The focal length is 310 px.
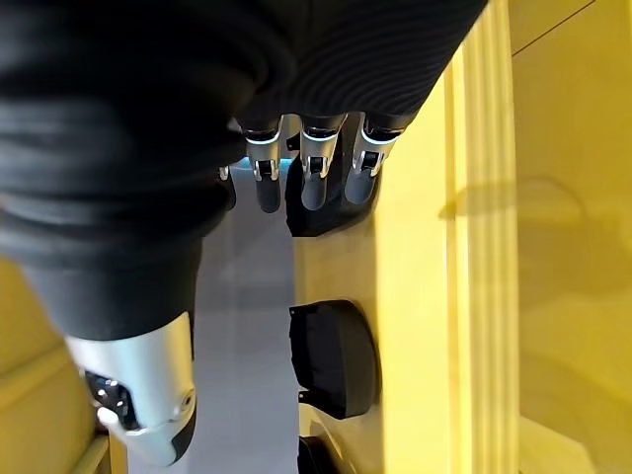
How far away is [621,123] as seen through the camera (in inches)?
14.13

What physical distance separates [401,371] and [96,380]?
0.277m

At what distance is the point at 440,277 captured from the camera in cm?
23.0

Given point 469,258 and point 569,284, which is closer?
point 469,258

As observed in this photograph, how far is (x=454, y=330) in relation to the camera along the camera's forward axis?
217mm

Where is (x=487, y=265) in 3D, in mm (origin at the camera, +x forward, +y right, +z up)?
(206, 123, -9)

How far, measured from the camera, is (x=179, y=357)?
74 mm

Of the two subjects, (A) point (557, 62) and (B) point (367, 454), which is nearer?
(B) point (367, 454)

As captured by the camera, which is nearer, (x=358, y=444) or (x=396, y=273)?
(x=396, y=273)

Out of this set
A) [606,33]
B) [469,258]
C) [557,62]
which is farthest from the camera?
[557,62]

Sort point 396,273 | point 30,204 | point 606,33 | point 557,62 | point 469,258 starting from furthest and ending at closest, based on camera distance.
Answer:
point 557,62, point 606,33, point 396,273, point 469,258, point 30,204

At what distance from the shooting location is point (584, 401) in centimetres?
40.8

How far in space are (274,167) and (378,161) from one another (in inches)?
2.12

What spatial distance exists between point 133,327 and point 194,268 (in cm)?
1.7

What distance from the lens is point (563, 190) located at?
428 millimetres

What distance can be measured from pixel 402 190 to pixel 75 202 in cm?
27.2

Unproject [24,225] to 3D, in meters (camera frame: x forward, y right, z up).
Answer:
(0.052, -0.046, 0.004)

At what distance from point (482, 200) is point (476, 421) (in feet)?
0.475

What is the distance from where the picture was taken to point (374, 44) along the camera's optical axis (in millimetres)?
65

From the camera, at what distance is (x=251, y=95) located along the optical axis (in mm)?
61

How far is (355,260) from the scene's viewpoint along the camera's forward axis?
39.2 cm

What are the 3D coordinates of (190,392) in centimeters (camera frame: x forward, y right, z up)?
(8.3, -3.0, -3.7)

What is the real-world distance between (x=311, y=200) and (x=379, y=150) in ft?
0.180
